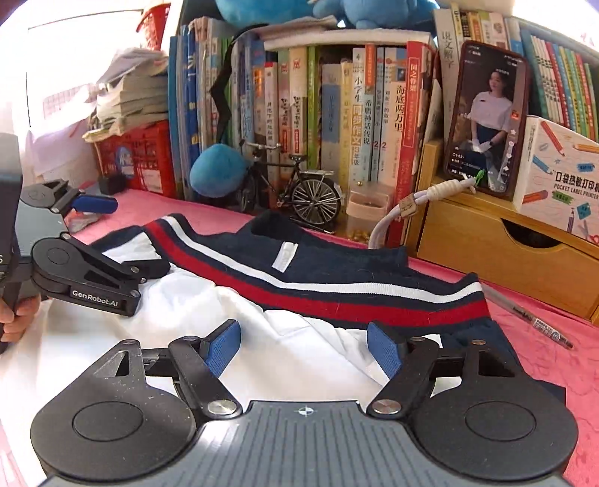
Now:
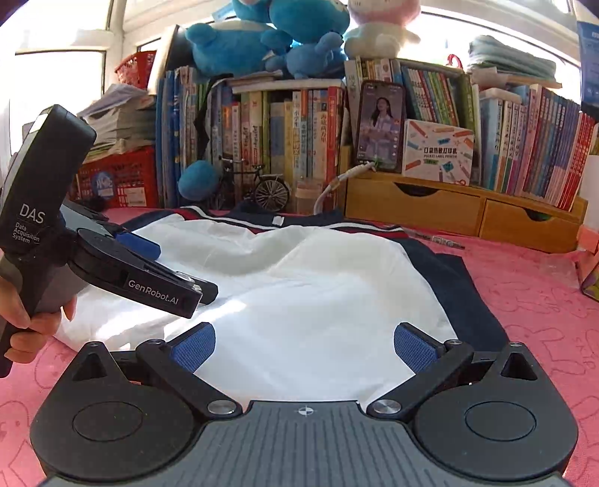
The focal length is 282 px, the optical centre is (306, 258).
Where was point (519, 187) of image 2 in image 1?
out of view
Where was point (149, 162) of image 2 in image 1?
[162, 141]
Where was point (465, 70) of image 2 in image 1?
out of view
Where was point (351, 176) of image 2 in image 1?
[436, 197]
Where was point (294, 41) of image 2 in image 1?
out of view
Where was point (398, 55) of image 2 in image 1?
[514, 12]
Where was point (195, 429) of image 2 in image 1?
on the gripper
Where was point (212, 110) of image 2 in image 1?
[239, 74]
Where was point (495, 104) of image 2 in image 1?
out of view
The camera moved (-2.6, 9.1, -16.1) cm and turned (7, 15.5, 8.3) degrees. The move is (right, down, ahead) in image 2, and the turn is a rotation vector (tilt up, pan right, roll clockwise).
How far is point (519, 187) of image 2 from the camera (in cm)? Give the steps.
Match in image 1: out of view, so can't triangulate
Depth by eye ≈ 38.8 cm
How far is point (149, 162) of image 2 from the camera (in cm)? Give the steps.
Match in image 1: (162, 141)
Lens distortion: too large to triangulate
Depth by eye ≈ 47.4 cm
